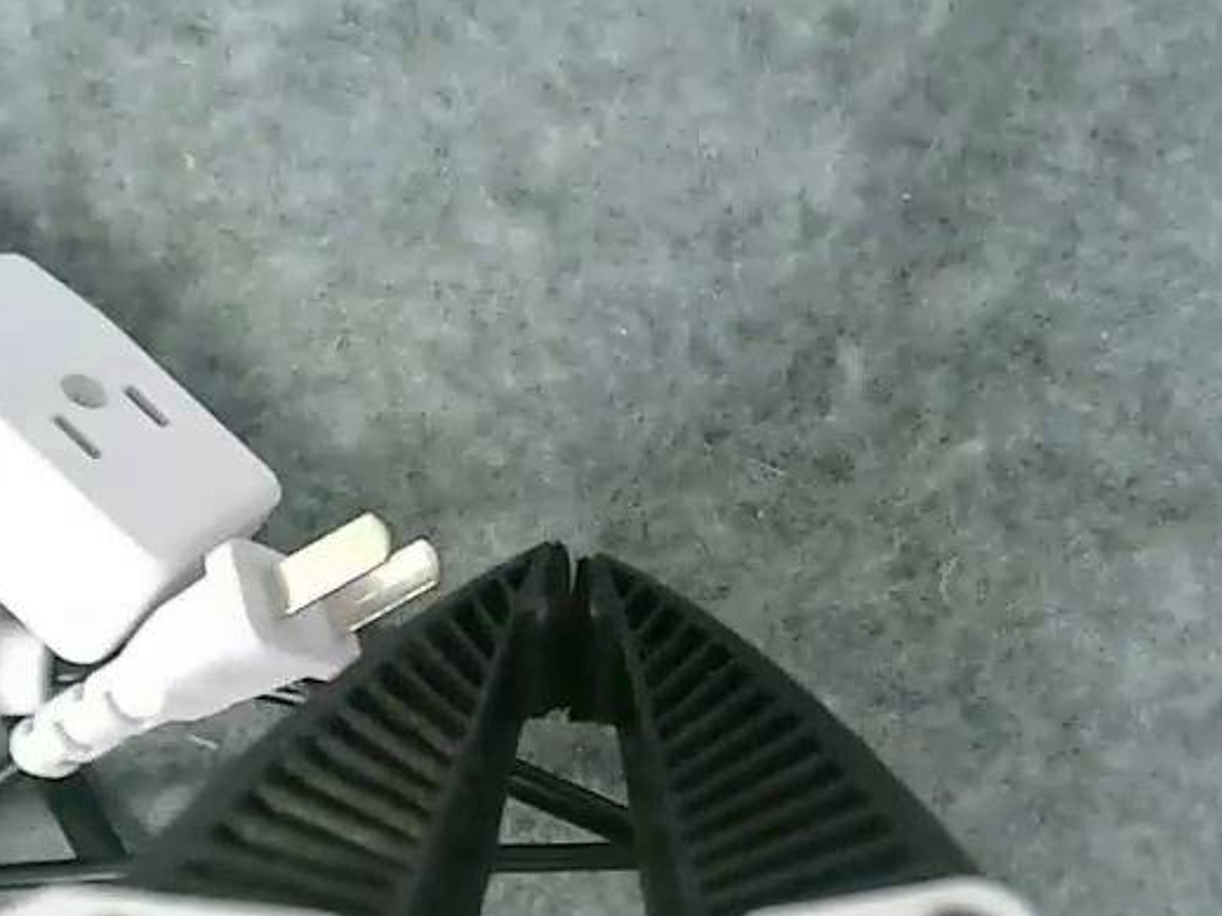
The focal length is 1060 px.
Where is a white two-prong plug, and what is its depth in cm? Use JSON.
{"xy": [264, 608], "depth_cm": 12.0}
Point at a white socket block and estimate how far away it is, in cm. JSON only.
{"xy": [50, 448], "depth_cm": 12.4}
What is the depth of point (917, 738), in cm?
15.4
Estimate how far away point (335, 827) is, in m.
0.085
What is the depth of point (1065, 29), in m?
0.160
